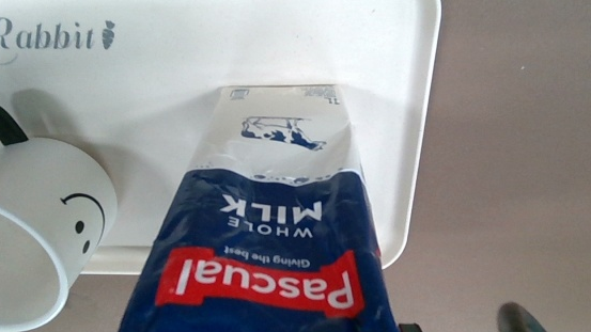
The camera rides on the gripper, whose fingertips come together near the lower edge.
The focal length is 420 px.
**Given the wrist camera frame, should the end effector be moved up or down to point directly at the milk at pixel 263,274?**
up

